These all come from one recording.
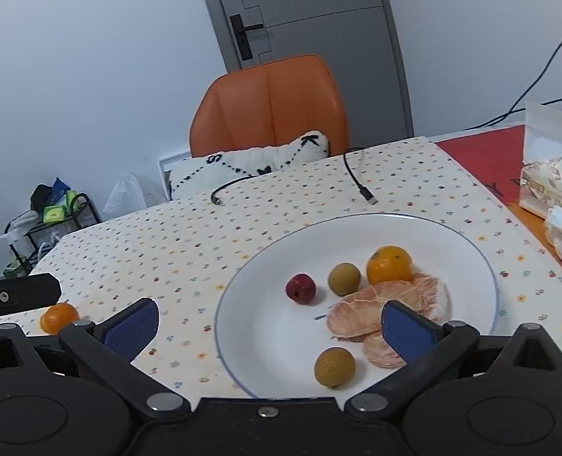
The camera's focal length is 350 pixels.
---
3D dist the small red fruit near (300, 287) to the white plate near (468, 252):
14.0 cm.
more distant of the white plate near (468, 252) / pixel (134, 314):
The white plate near (468, 252).
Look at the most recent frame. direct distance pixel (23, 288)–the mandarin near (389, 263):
25.3 cm.
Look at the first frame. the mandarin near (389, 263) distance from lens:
25.8 cm.
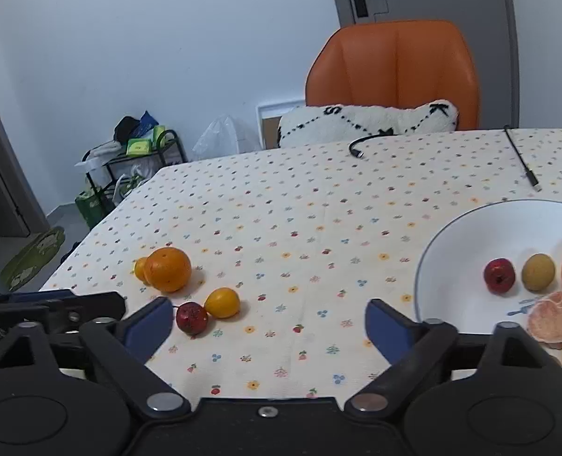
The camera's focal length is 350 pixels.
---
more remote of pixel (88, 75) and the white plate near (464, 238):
Pixel (88, 75).
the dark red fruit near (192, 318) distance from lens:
25.2 cm.
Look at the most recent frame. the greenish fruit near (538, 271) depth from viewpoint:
19.5 cm.
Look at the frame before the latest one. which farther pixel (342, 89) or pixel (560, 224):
Pixel (342, 89).
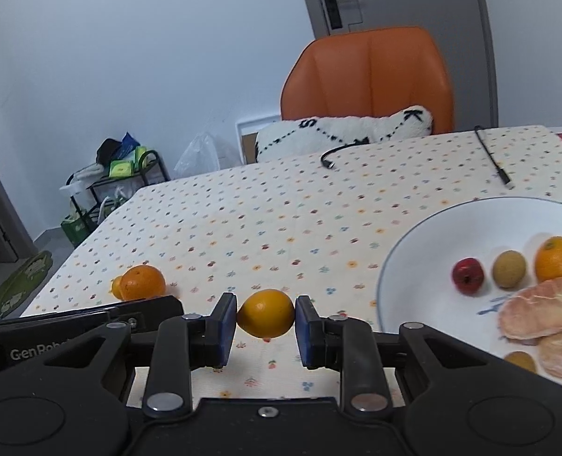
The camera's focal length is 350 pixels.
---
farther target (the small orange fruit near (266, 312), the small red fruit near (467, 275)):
The small red fruit.
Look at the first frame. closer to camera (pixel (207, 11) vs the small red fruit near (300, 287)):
The small red fruit near (300, 287).
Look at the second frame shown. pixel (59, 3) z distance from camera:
150.8 cm.
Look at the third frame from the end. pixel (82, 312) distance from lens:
37.0 cm.
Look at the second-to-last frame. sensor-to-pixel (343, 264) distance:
28.8 cm.
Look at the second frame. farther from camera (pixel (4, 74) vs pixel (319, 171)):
Pixel (4, 74).
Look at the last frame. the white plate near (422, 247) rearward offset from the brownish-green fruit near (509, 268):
3.7 cm.
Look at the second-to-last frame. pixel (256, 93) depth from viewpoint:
171.7 cm.
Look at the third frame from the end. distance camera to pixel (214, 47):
154.1 cm.
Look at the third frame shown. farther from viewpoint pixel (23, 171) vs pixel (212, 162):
Pixel (23, 171).
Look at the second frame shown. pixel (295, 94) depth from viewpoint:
168.1 cm.
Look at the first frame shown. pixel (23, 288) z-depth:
16.0 cm.
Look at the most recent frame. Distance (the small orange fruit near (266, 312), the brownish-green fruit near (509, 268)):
18.1 cm.
